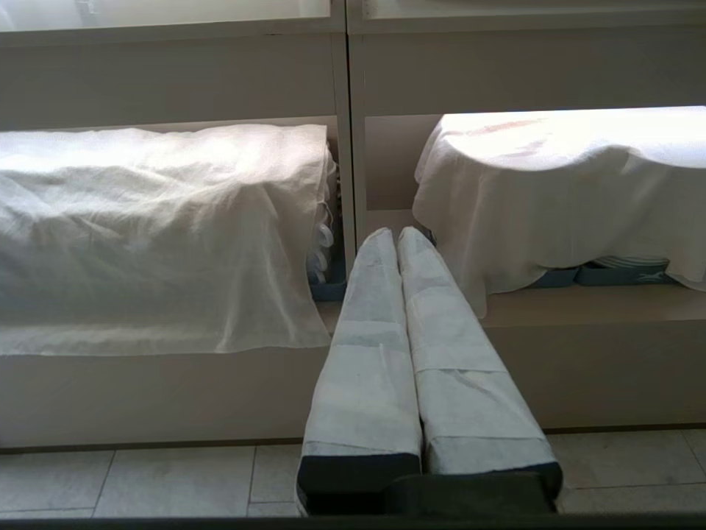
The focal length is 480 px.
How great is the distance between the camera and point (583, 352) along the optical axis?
881 mm

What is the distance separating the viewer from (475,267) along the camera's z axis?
819mm

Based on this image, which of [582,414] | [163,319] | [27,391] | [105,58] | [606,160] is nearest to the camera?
[105,58]

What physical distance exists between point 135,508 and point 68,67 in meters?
0.91

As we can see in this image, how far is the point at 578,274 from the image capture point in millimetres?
868

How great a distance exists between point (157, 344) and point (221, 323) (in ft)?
0.39

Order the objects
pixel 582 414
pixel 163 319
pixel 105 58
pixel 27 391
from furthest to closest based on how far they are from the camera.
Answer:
pixel 582 414, pixel 27 391, pixel 163 319, pixel 105 58

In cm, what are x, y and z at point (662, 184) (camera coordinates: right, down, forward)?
(47.6, -12.4, 73.1)

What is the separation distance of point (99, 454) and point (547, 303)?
103.1 cm

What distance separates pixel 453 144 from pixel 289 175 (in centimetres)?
27.1

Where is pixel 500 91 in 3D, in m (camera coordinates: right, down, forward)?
(0.165, -0.192, 0.534)

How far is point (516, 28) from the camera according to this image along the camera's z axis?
482mm

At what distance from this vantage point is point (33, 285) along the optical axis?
0.84 meters

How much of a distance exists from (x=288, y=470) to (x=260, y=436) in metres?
0.10

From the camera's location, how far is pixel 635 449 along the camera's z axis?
106.6 centimetres

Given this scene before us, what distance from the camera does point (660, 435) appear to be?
3.572ft

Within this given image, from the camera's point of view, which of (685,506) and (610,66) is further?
(685,506)

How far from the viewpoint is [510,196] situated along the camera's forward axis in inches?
29.78

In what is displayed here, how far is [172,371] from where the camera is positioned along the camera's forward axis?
888 millimetres

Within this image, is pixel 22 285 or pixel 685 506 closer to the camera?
pixel 22 285

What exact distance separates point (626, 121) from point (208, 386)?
34.70 inches

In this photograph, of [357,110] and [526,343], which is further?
[526,343]

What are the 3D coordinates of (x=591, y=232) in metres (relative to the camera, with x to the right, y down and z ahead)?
(0.398, -0.053, 0.793)
